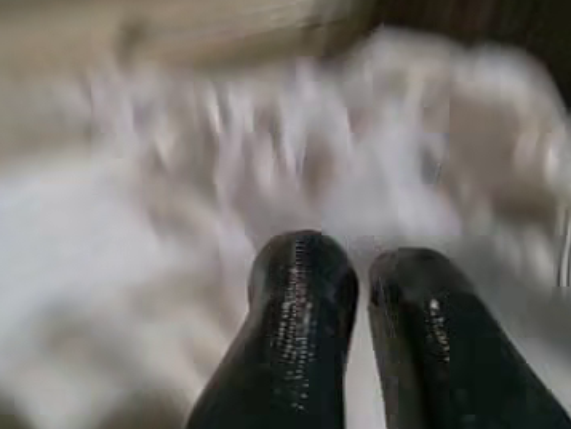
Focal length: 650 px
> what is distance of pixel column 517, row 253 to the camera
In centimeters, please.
Close to 27.5 cm.
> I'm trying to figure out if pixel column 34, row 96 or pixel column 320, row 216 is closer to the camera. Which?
Pixel column 320, row 216 is in front.
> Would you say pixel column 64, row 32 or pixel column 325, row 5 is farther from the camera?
Pixel column 325, row 5 is further.
